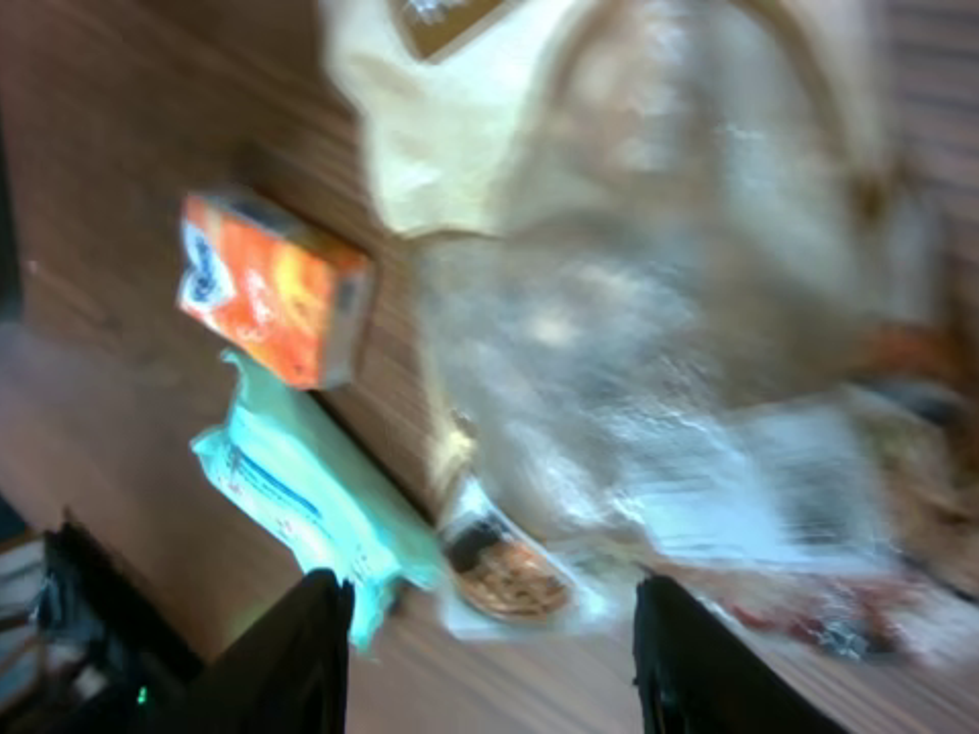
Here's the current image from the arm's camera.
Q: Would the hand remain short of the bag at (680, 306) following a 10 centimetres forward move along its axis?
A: no
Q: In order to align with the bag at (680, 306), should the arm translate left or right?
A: right
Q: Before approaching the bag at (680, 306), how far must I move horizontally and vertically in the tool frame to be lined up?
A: right: 3.5 centimetres, up: 2.5 centimetres
